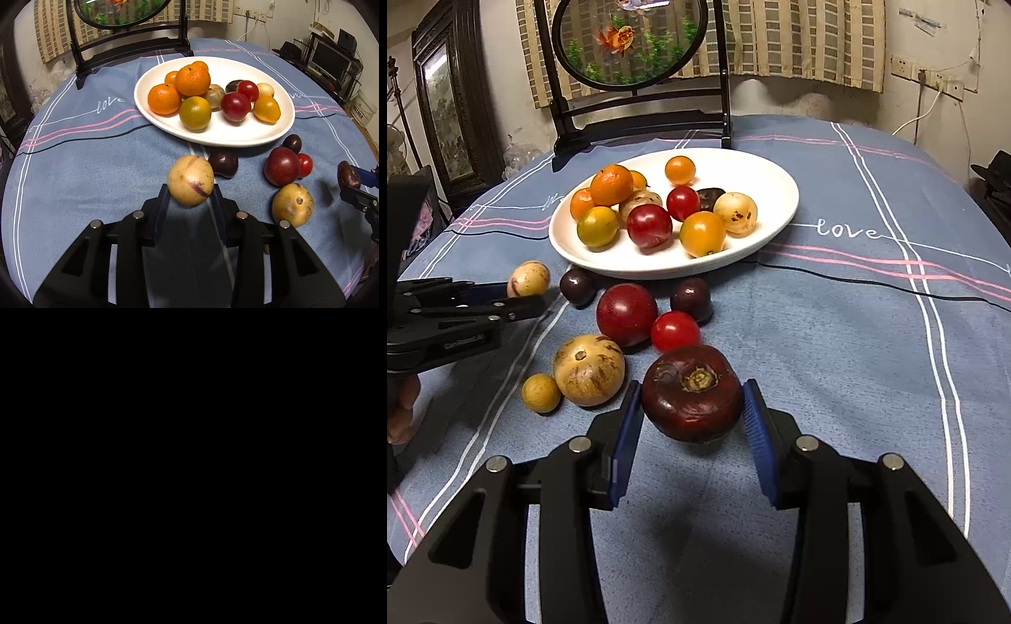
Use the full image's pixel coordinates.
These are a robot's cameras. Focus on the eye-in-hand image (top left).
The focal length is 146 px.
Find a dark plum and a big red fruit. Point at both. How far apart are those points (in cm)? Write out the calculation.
Dark plum: pixel (223, 163), depth ≈ 13.3 cm
Big red fruit: pixel (282, 165), depth ≈ 11.9 cm
Gap in the image plane ≈ 5.7 cm
Depth gap = 13.3 - 11.9 = 1.4 cm
Distance = sqrt(gap in the image plane^2 + depth gap^2) = sqrt(5.7^2 + 1.4^2) = 5.9 cm
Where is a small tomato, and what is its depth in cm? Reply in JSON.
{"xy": [305, 164], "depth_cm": 12.7}
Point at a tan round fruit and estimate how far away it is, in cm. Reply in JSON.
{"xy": [293, 205], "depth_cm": 9.8}
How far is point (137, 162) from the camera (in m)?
0.157
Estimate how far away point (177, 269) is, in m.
0.092
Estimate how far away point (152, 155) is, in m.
0.163
